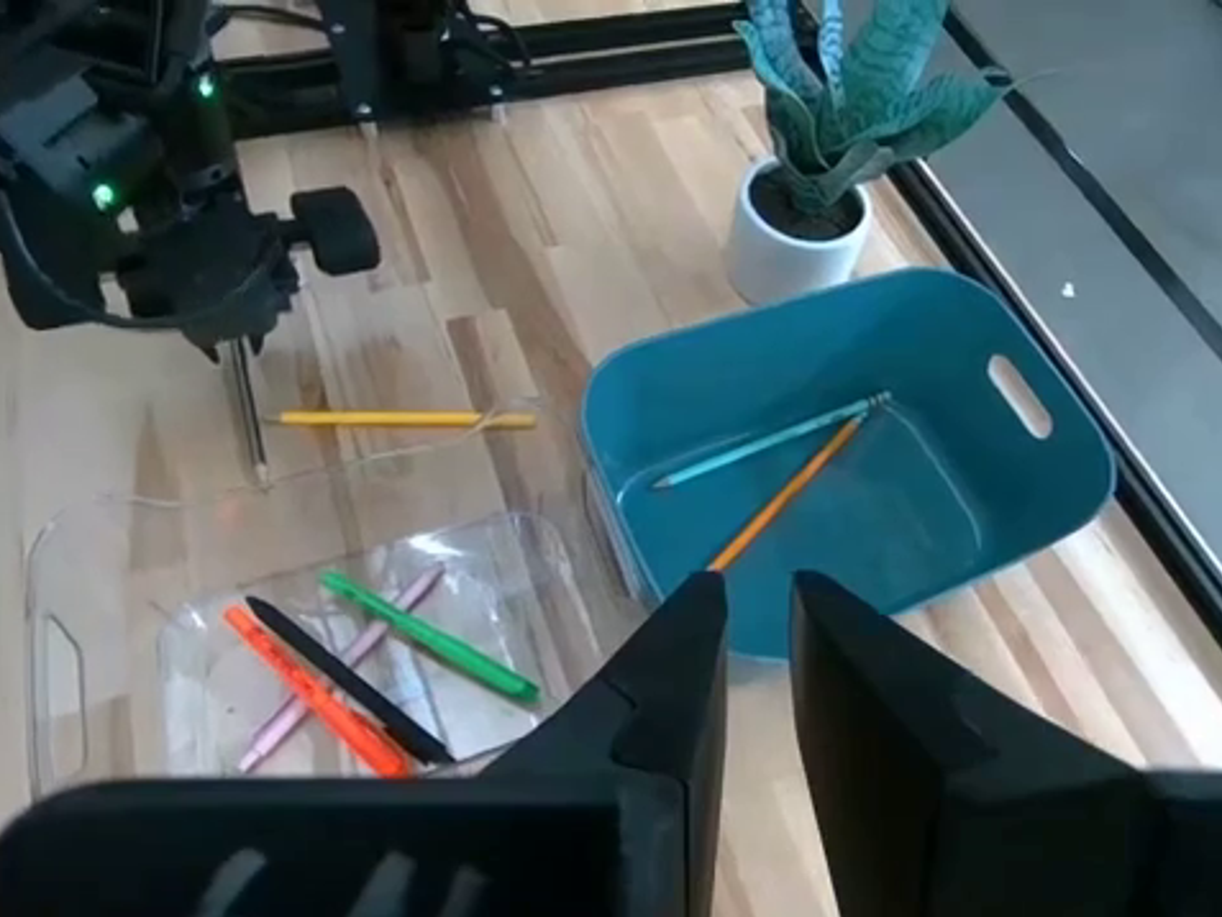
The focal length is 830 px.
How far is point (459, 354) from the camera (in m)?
0.580
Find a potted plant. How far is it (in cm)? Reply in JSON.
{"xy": [854, 119], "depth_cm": 55.5}
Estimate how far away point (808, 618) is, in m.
0.093
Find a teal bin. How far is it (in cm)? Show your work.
Pixel: (961, 485)
Opposite edges: (787, 302), (903, 609)
Size in pixels = √((903 - 787)² + (609 - 302)²) = 328 px
Actual size ≈ 20.9 cm
Depth = focal length × actual size / size in pixels = 830 × 20.9 / 328 = 52.9 cm
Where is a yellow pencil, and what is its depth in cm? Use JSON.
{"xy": [301, 418], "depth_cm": 53.2}
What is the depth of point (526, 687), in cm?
46.6
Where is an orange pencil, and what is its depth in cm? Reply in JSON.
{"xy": [357, 731], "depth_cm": 44.4}
